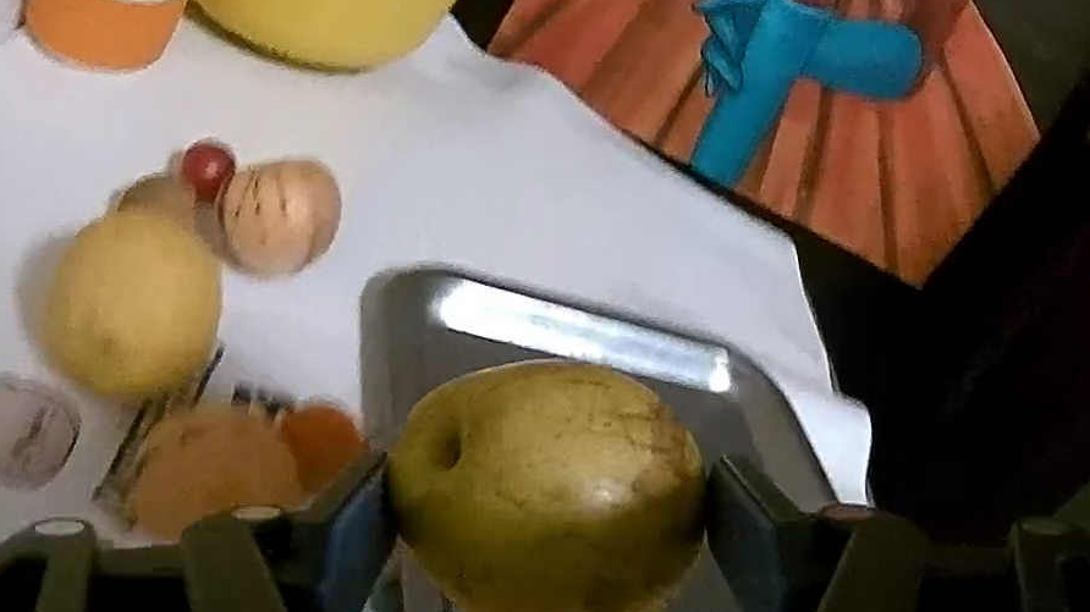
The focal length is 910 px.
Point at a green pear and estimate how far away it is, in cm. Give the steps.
Position in the image: (546, 489)
Edge pixels: (392, 502), (703, 502)
Apparent size = 703 - 392 = 311 px
Actual size ≈ 4.6 cm
Distance from the camera = focal length * actual size / apparent size = 910 * 4.6 / 311 = 13.5 cm
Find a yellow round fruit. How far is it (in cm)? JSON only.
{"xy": [132, 296], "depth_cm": 23.2}
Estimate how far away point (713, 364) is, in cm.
43.4
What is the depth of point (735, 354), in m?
0.44
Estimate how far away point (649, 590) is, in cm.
12.8
